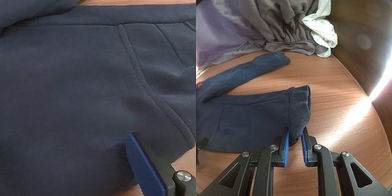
* **nearer to lens (the point at (101, 6) / the point at (19, 71)):** the point at (19, 71)
* **farther item, the point at (1, 85) vs the point at (122, 38):** the point at (122, 38)
* **lens-to-point at (123, 119) distance:** 13.2cm
